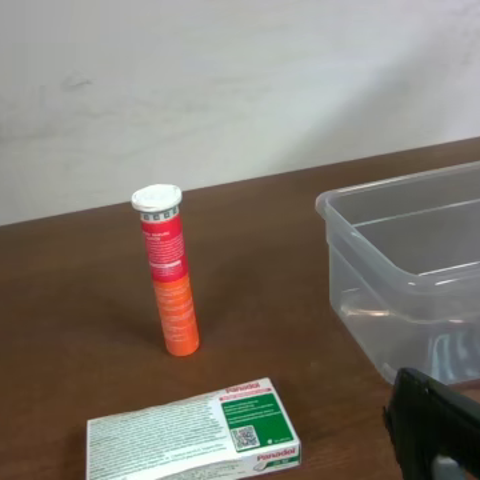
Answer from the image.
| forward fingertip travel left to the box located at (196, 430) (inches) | 4.3 |
